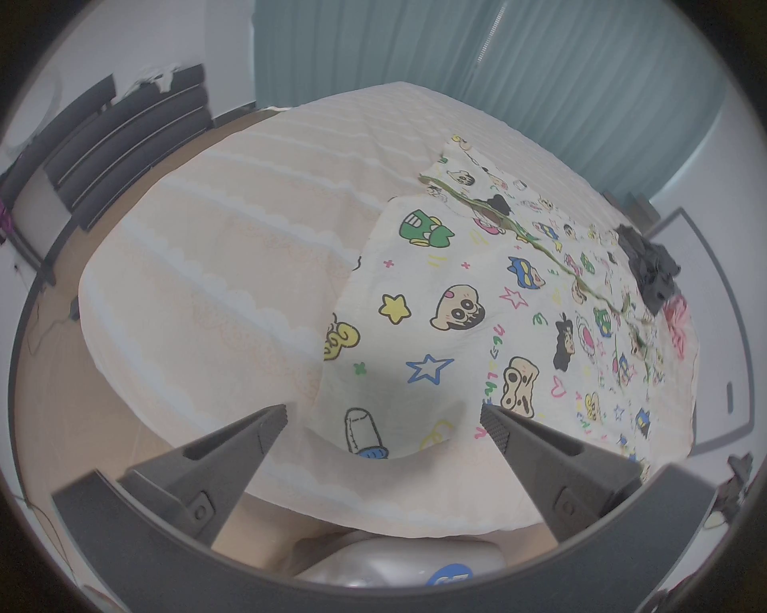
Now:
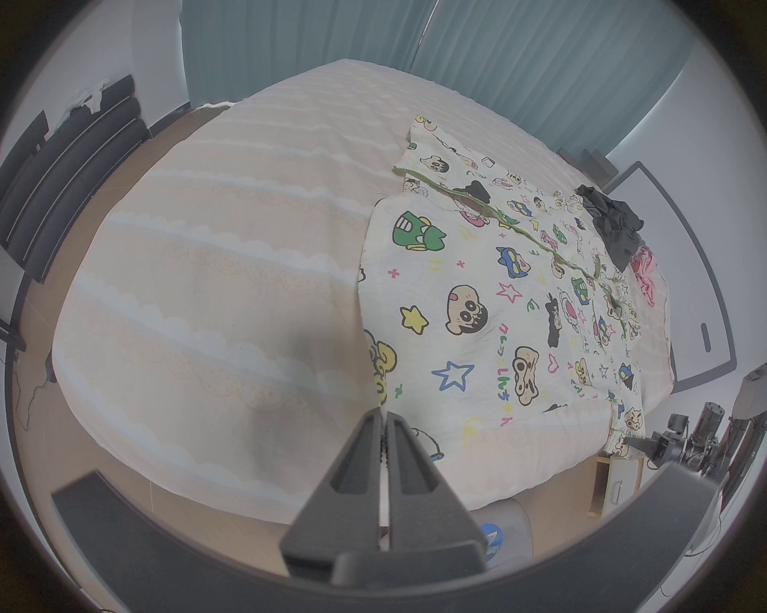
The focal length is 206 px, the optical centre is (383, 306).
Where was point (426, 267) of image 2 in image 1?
[425, 258]
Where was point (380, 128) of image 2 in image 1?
[416, 143]
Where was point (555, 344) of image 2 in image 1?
[563, 367]
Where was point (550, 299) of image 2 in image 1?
[563, 319]
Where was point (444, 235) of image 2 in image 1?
[452, 234]
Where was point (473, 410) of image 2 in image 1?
[446, 409]
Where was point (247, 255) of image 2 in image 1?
[267, 223]
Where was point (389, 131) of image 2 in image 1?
[424, 146]
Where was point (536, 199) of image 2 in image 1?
[566, 226]
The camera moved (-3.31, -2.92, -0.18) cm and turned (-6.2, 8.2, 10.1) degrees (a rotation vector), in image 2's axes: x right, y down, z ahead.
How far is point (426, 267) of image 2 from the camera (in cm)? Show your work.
Same point in image 1: (425, 258)
Lens distortion: small
Without the rotation = (425, 258) rotated by (6.2, -8.2, -10.1) degrees = (385, 231)
Parallax in x = 385 - 426 = -41 px
Pixels from centre = 385 - 383 = 2 px
Depth = (focal length * move right - pixels from centre * move ahead) / parallax = (206 * (-3.31) - 2 * (-0.18)) / (-41) = (-681.86 - (-0.36)) / (-41) = -681.5 / (-41) = 16.6 cm
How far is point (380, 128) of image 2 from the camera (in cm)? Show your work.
Same point in image 1: (416, 143)
Lens distortion: too large to triangulate
Depth by eye ~ 27.7 cm
